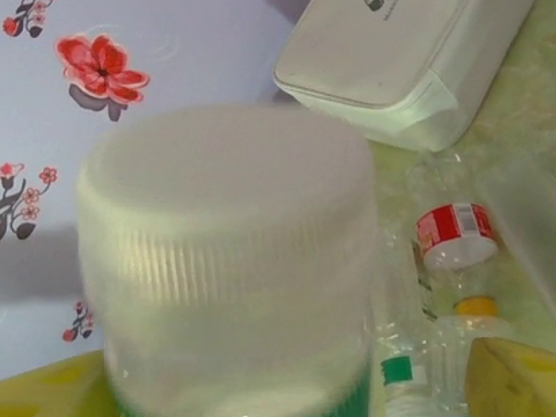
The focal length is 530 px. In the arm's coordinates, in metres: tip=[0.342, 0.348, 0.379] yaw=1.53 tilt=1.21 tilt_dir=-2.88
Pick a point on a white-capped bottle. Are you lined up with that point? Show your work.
White-capped bottle: pixel (227, 243)
Going straight down, the gripper lands at: (301, 368)
Error right in the picture ~ 0.020 m, ignoring height (the point only appears left of the landing spot because of the viewpoint)
Error up in the picture ~ 0.001 m
Picture right, in the arm's axes = (cos(yaw), sin(yaw)) = (cos(1.53), sin(1.53)) = (0.041, 0.999)
Picture up, in the arm's axes = (-sin(yaw), cos(yaw)) = (-0.999, 0.041)
Move = error right * picture right + error up * picture up = 0.020 * (0.041, 0.999) + 0.001 * (-0.999, 0.041) = (0.000, 0.020) m
Target = tip + move = (0.342, 0.348) + (0.000, 0.020) = (0.342, 0.368) m
Distance to move = sqrt(0.000**2 + 0.020**2) = 0.02000 m
Lined up (within 0.02 m)? 0.02000 >= 0.02, so no
